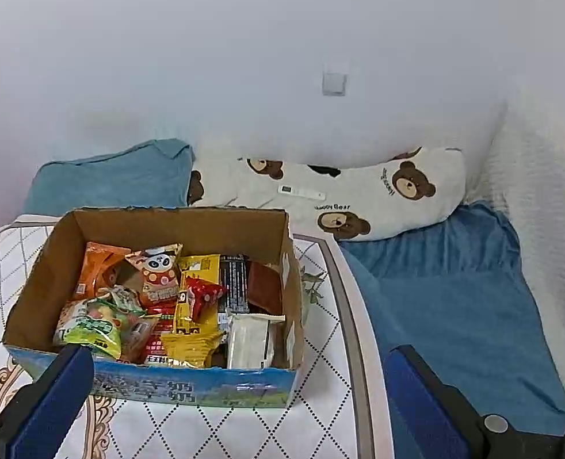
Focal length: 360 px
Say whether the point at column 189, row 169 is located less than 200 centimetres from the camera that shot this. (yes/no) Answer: Yes
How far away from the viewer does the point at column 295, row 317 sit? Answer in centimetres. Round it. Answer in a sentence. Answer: The point at column 295, row 317 is at a depth of 40 centimetres.
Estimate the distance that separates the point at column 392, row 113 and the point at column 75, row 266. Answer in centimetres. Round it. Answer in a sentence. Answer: From the point at column 392, row 113 to the point at column 75, row 266 it is 118 centimetres.
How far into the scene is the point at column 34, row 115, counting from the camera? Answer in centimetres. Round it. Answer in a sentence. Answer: The distance from the camera to the point at column 34, row 115 is 118 centimetres.
